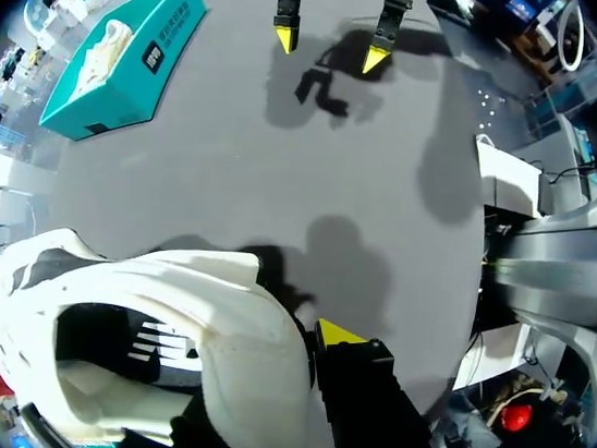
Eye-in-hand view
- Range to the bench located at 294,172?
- 32.4 cm.
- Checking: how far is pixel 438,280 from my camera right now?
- 30.5 cm.
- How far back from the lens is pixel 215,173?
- 32.6 cm.
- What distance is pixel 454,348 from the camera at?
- 29.2 cm.
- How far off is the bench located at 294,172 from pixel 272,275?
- 14.7 cm.
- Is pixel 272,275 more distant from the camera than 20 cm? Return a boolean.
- True
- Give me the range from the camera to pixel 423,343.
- 29.6 cm.
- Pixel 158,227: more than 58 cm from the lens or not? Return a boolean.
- False
